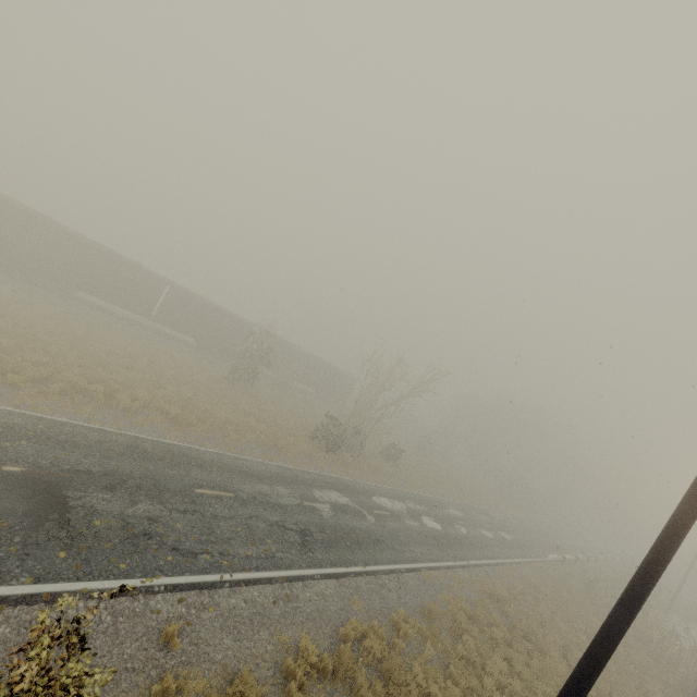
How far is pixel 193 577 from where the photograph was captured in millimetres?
8602

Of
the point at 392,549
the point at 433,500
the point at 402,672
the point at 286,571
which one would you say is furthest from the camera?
the point at 433,500

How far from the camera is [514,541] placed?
28.7m

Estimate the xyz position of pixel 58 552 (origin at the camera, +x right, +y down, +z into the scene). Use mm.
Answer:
(-6116, 4303, 7344)

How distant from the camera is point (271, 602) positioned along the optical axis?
30.7 ft

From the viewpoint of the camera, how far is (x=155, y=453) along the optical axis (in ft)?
42.7

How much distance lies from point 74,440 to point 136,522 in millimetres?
4112

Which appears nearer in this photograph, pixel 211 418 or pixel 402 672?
pixel 402 672

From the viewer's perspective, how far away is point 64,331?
68.4ft

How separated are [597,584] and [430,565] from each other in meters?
19.1

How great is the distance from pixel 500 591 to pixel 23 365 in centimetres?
2370

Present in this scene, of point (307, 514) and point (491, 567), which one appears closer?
point (307, 514)

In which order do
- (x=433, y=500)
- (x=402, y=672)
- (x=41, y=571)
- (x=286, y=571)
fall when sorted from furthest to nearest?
(x=433, y=500) > (x=286, y=571) > (x=402, y=672) > (x=41, y=571)

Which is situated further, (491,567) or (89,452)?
(491,567)

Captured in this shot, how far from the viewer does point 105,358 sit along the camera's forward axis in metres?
20.6

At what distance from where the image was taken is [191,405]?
2052cm

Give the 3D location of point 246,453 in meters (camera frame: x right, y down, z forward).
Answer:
(-5.29, 5.46, 18.11)

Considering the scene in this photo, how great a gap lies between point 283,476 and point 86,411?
8.76 m
